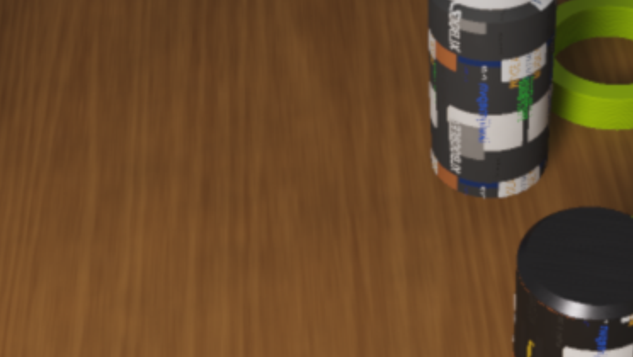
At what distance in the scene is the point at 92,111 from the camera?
87.5 cm

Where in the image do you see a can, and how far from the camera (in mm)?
[586, 335], 582 mm

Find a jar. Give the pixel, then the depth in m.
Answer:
[490,55], 0.713 m

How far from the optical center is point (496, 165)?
0.768 metres

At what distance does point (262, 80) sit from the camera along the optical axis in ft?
2.899

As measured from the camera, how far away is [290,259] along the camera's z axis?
2.532ft

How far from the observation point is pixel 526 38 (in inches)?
27.91
